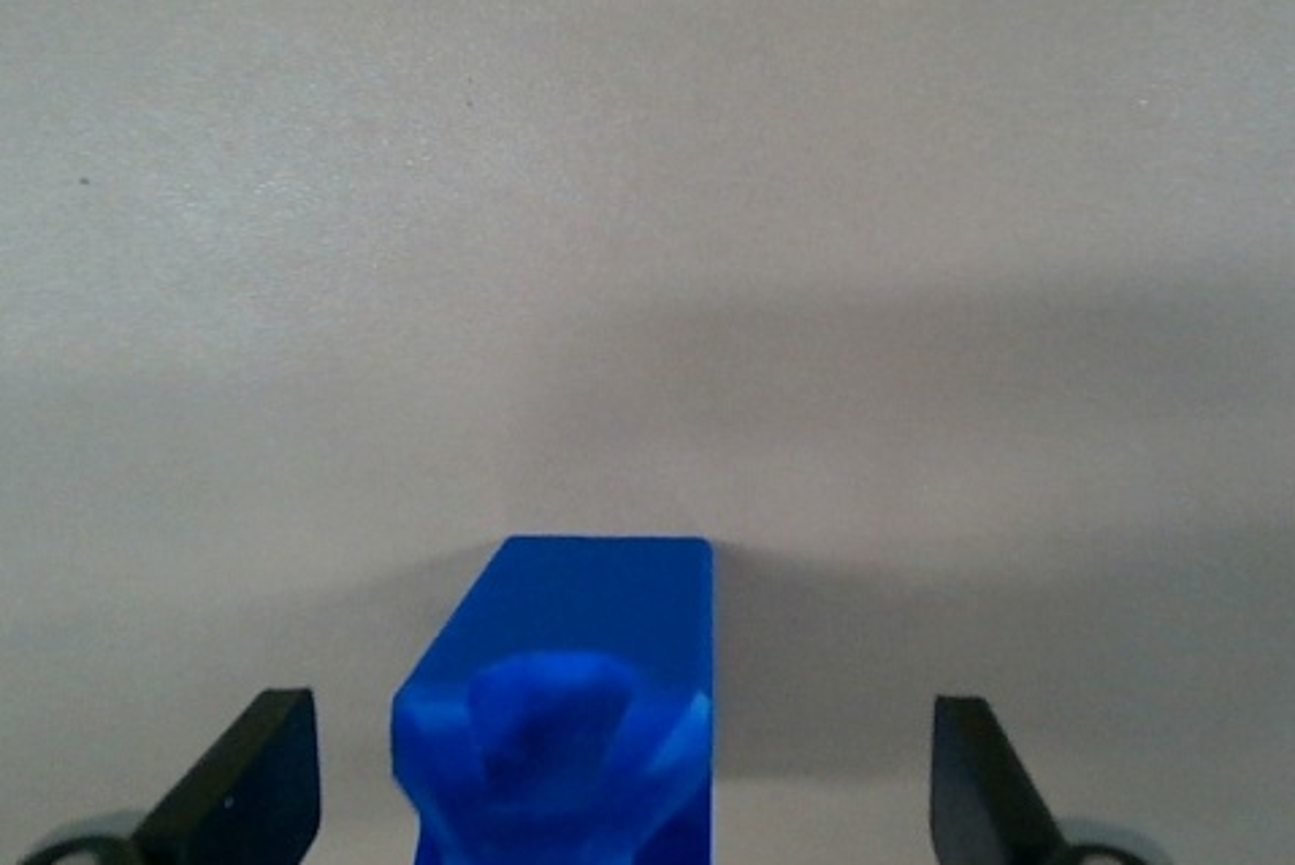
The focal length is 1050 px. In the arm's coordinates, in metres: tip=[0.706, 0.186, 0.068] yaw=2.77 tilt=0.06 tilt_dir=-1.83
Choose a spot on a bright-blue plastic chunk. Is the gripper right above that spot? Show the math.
Bright-blue plastic chunk: pixel (554, 714)
Where the gripper would land: (642, 694)
Offset right in the picture ≈ -0.013 m
Offset up in the picture ≈ -0.001 m
Picture right, in the arm's axes = (cos(yaw), sin(yaw)) = (cos(2.77), sin(2.77)) = (-0.932, 0.363)
Picture up, in the arm's axes = (-sin(yaw), cos(yaw)) = (-0.363, -0.932)
Move = offset right * picture right + offset up * picture up = -0.013 * (-0.932, 0.363) + (-0.001) * (-0.363, -0.932) = (0.012, -0.004) m
Target = tip + move = (0.706, 0.186) + (0.012, -0.004) = (0.718, 0.182) m
Distance to move = sqrt(0.012^2 + (-0.004)^2) = 0.013 m
Lined up (within 0.02 m)? 0.013 < 0.02, so yes
